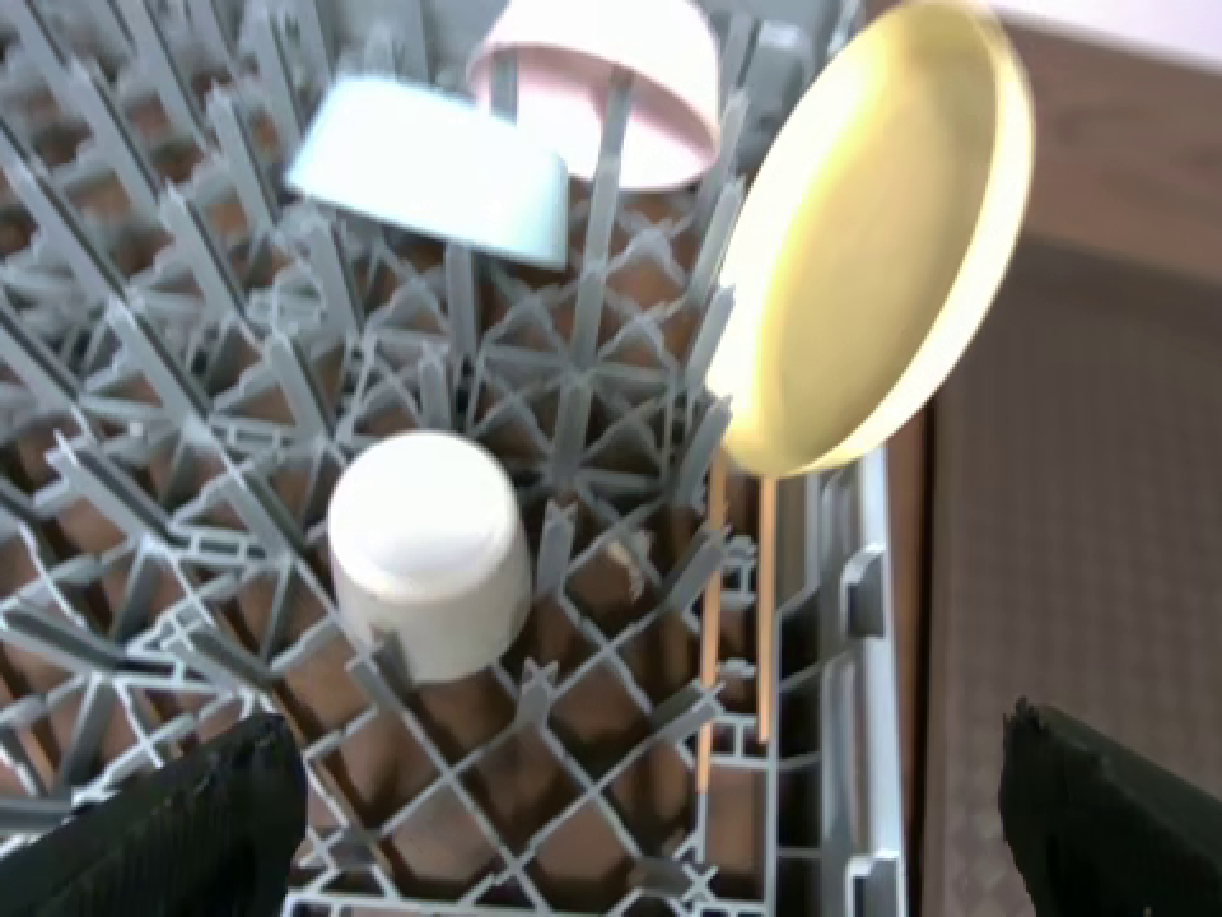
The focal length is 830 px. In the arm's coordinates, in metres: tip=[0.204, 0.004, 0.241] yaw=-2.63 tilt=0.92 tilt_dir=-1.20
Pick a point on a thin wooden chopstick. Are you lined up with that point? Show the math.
Thin wooden chopstick: at (709, 653)
Where the gripper would land if it went straight down: (529, 829)
Gap right in the image ~ 0.067 m
Gap up in the image ~ 0.067 m
Image right, in the arm's axes = (cos(yaw), sin(yaw)) = (cos(-2.63), sin(-2.63)) = (-0.872, -0.490)
Image up, in the arm's axes = (-sin(yaw), cos(yaw)) = (0.490, -0.872)
Move = gap right * image right + gap up * image up = 0.067 * (-0.872, -0.490) + 0.067 * (0.490, -0.872) = (-0.026, -0.091) m
New position = tip + move = (0.204, 0.004) + (-0.026, -0.091) = (0.178, -0.087) m
Length of the move = sqrt((-0.026)**2 + (-0.091)**2) = 0.095 m
Lined up (within 0.02 m)? 0.095 >= 0.02, so no
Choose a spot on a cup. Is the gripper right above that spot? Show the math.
Cup: at (426, 536)
Where the gripper would land if it went straight down: (529, 829)
Gap right in the image ~ -0.041 m
Gap up in the image ~ 0.077 m
Image right, in the arm's axes = (cos(yaw), sin(yaw)) = (cos(-2.63), sin(-2.63)) = (-0.872, -0.490)
Image up, in the arm's axes = (-sin(yaw), cos(yaw)) = (0.490, -0.872)
Move = gap right * image right + gap up * image up = -0.041 * (-0.872, -0.490) + 0.077 * (0.490, -0.872) = (0.073, -0.047) m
New position = tip + move = (0.204, 0.004) + (0.073, -0.047) = (0.277, -0.043) m
Length of the move = sqrt(0.073**2 + (-0.047)**2) = 0.087 m
Lined up (within 0.02 m)? 0.087 >= 0.02, so no
